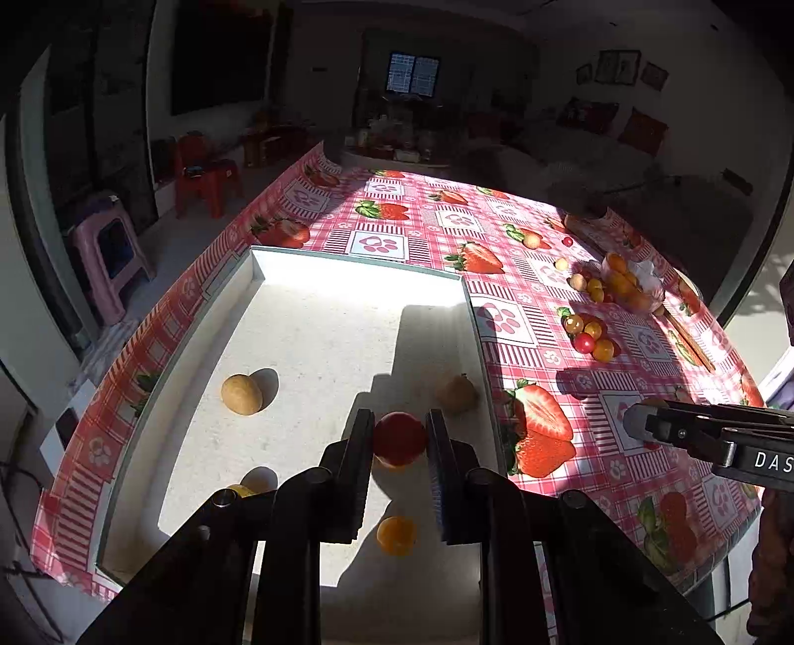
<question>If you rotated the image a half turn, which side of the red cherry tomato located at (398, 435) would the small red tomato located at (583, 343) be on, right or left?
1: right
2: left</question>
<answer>2</answer>
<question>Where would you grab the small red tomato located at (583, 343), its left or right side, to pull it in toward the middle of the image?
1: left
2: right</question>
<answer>1</answer>
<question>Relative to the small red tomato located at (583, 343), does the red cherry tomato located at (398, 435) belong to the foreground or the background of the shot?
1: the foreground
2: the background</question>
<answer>1</answer>
